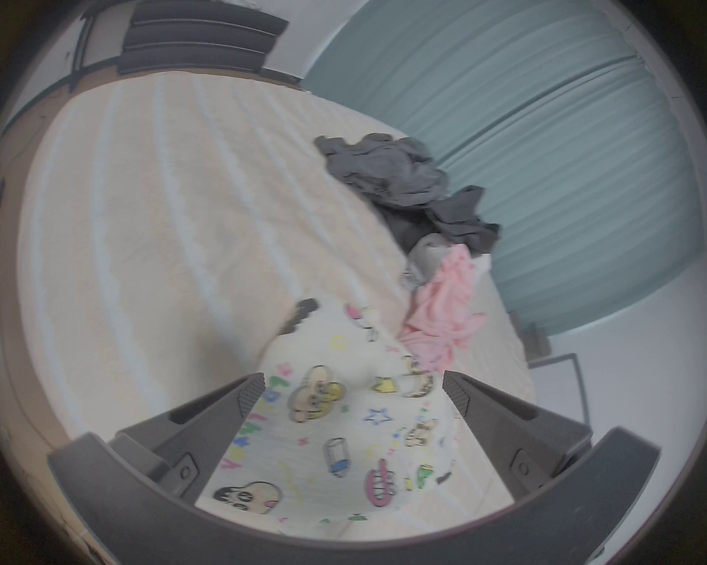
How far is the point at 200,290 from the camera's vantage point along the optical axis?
13.5cm

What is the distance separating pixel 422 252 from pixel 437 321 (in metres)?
0.14

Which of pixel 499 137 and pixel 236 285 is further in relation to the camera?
pixel 499 137

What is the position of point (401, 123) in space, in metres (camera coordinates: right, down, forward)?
(0.364, -1.189, 1.147)

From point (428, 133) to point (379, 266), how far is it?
4.590 ft

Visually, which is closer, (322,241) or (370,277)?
(322,241)

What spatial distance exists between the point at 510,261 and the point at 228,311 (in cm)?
168.8

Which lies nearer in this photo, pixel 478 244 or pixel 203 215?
pixel 203 215

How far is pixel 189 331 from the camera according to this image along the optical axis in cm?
11.9

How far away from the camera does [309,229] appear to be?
0.792 feet

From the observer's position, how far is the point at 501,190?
1023mm

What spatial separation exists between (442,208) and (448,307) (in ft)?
0.52

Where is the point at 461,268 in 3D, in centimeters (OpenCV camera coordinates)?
(18.6, -2.4, 30.0)

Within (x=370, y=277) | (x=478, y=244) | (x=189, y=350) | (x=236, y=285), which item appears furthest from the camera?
(x=478, y=244)

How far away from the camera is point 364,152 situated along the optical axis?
0.954 feet

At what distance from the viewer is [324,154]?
315mm

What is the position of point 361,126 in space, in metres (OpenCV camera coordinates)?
(0.029, -0.545, 0.550)

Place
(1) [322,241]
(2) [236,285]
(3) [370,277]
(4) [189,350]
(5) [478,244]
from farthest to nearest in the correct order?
(5) [478,244]
(3) [370,277]
(1) [322,241]
(2) [236,285]
(4) [189,350]

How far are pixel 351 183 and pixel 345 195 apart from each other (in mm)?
29

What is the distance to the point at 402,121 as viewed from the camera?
1135mm

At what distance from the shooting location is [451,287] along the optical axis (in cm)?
29.1

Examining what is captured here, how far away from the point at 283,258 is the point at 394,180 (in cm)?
21.5

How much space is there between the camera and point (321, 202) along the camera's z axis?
275 mm
